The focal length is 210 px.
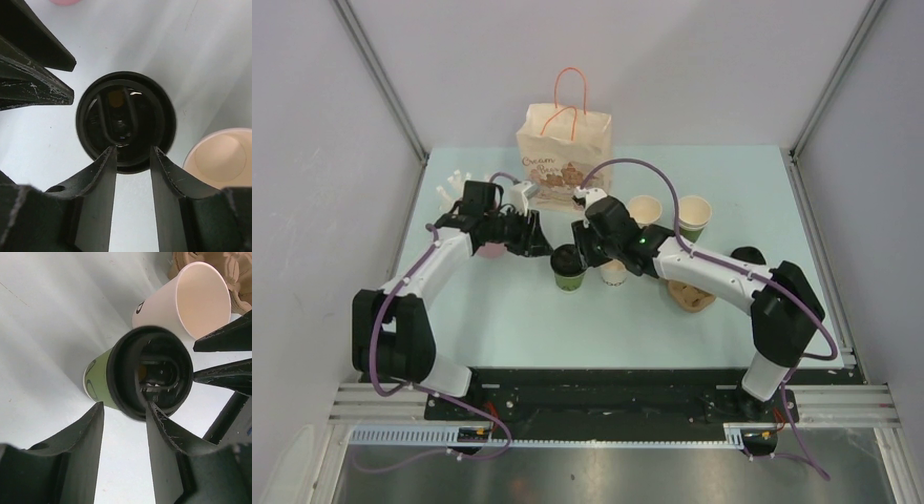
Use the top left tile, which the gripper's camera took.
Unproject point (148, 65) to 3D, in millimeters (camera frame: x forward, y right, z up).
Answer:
(281, 31, 82)

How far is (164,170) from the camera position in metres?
0.096

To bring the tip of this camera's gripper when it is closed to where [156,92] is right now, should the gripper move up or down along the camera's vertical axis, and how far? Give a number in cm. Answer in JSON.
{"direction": "up", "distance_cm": 4.4}

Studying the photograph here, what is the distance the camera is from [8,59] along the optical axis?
4.32 inches

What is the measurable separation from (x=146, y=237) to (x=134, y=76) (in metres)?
0.238

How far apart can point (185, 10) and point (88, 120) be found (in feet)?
0.668

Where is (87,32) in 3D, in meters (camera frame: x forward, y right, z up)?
(0.307, -0.057, 0.138)

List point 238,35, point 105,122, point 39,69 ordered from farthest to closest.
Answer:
1. point 238,35
2. point 105,122
3. point 39,69

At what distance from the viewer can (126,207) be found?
0.298 meters

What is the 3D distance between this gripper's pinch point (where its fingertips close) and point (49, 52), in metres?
0.097

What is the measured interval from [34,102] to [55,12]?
0.243 meters

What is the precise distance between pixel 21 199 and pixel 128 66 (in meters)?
0.274

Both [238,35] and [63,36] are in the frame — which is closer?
[238,35]

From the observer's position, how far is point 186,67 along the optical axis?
26.5 centimetres

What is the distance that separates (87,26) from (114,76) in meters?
0.180

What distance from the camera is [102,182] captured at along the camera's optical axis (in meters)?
0.083

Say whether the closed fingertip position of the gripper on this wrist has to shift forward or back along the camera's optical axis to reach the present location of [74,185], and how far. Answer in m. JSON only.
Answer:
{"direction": "back", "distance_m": 0.070}

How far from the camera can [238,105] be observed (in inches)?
9.76

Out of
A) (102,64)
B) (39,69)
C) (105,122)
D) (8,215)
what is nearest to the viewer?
(8,215)

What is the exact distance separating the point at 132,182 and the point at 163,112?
165 mm

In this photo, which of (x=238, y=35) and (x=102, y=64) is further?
(x=102, y=64)

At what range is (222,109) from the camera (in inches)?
9.99

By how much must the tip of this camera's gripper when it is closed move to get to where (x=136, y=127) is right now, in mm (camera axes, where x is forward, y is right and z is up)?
(11, 3, 17)

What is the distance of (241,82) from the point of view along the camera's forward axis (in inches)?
9.69

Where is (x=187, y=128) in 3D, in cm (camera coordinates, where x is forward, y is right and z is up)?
(26.8, 8.1, -0.4)

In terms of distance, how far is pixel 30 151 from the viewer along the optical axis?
346 mm
